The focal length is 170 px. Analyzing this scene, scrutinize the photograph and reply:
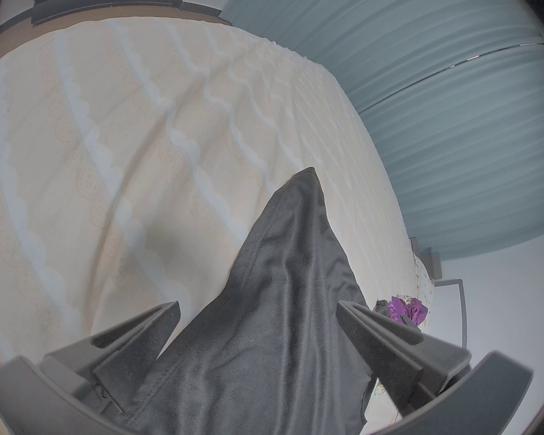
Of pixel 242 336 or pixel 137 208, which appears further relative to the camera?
pixel 242 336

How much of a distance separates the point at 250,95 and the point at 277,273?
0.800 ft

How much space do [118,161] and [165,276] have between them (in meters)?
0.092

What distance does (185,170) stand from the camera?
0.131 m

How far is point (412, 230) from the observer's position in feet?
4.809

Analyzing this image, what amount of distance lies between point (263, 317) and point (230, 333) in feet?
0.125

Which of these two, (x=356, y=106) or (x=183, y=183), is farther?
(x=356, y=106)

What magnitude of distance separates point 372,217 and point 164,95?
1.779 ft

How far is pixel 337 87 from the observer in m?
0.770

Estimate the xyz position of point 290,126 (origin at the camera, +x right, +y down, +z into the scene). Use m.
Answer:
(0.034, -0.154, 0.271)

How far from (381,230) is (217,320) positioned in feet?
1.915

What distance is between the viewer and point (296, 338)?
16.7cm

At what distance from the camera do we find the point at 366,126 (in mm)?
1197

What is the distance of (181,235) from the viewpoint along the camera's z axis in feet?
0.389

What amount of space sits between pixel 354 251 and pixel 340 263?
0.091 metres

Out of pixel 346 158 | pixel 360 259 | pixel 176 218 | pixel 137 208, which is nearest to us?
pixel 137 208

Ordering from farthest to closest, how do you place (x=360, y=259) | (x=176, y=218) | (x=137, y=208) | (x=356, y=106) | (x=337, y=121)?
(x=356, y=106), (x=337, y=121), (x=360, y=259), (x=176, y=218), (x=137, y=208)

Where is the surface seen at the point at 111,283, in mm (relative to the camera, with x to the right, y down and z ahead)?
(-101, 42, 76)

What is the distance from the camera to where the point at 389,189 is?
3.089ft

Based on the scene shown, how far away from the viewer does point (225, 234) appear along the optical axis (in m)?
0.145

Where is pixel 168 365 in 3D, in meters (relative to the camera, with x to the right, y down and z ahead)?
(-0.071, 0.106, 0.084)

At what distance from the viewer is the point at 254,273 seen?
0.502 feet
